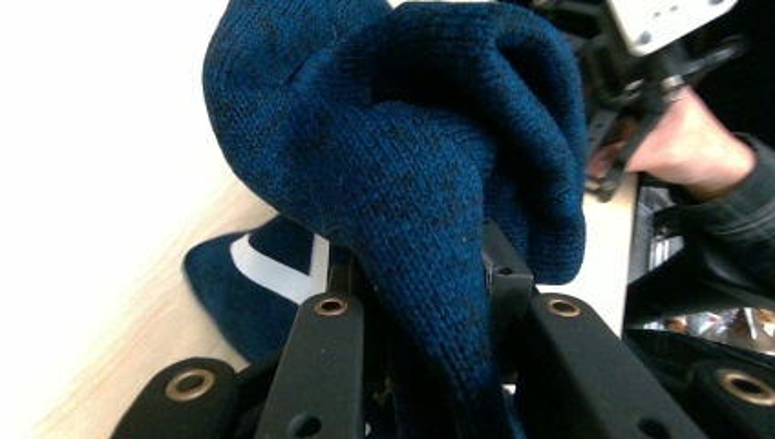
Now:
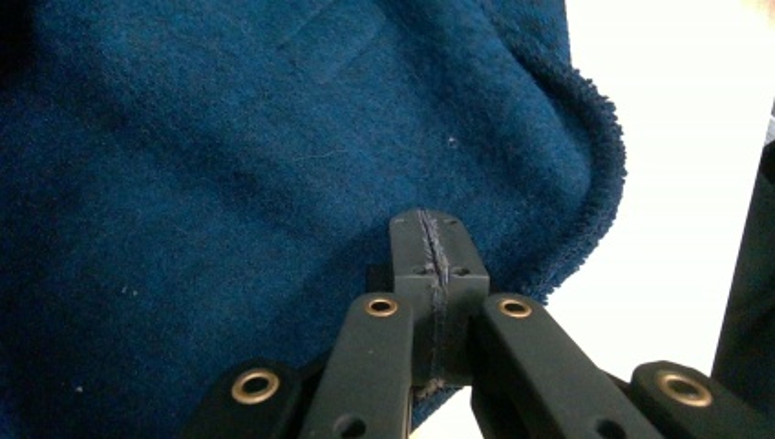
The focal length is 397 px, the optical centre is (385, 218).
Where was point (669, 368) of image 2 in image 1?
on the gripper
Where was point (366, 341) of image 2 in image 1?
on the gripper
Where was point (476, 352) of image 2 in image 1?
on the gripper
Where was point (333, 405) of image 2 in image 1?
on the gripper
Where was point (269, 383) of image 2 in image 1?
on the gripper
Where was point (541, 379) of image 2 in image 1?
on the gripper
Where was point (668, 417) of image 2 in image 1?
on the gripper
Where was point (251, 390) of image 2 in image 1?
on the gripper
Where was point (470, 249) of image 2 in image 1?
on the gripper
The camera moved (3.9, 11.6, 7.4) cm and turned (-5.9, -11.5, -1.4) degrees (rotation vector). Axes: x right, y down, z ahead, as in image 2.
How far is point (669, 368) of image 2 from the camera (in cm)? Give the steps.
Match in image 1: it moves with the camera, so can't triangulate
Depth ≈ 5.8 cm
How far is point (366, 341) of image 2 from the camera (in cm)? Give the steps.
Match in image 1: it moves with the camera, so can't triangulate
Depth ≈ 6.2 cm
